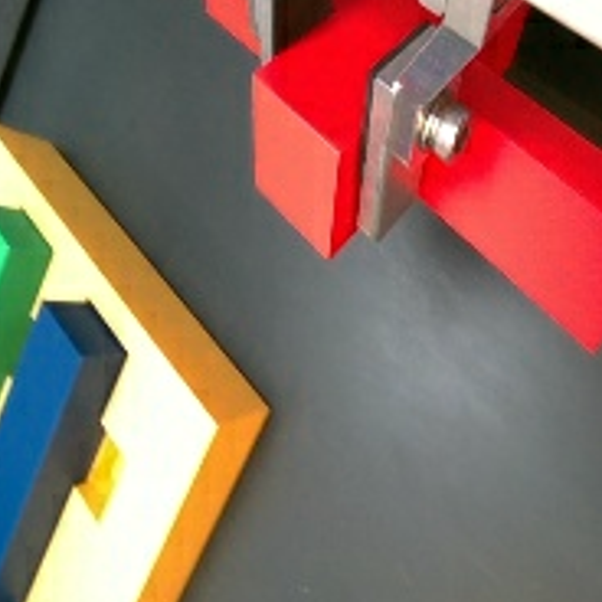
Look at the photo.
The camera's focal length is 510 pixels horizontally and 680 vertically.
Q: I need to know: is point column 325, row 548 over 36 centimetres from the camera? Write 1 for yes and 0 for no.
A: 0
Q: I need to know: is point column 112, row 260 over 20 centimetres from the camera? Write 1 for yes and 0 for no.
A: 1
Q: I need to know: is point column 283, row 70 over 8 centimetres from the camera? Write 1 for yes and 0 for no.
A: 1
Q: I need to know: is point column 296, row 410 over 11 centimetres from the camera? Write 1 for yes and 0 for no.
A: 1
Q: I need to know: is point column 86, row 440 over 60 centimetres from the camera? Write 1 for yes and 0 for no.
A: 0
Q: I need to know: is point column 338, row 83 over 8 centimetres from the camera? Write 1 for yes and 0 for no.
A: 1
